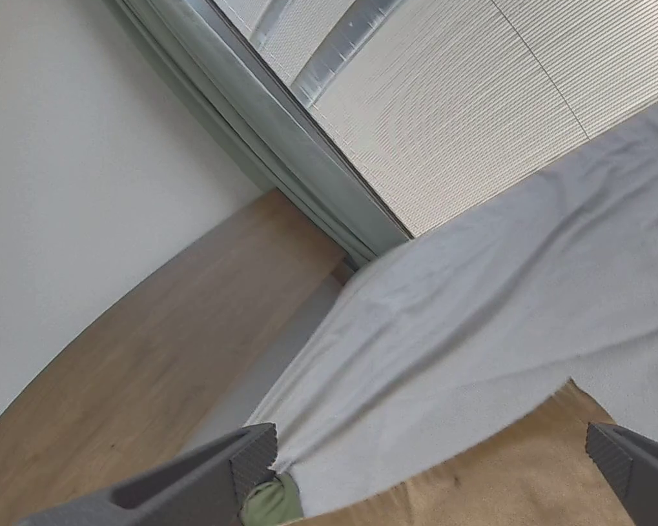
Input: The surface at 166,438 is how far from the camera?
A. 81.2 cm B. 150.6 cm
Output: A
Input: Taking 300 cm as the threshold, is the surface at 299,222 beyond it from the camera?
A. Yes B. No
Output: B
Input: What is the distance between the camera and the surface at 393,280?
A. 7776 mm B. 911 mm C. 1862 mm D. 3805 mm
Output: B
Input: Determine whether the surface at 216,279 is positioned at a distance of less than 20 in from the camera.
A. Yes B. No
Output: B
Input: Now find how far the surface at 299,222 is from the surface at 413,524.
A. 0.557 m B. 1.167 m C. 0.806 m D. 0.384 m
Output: B
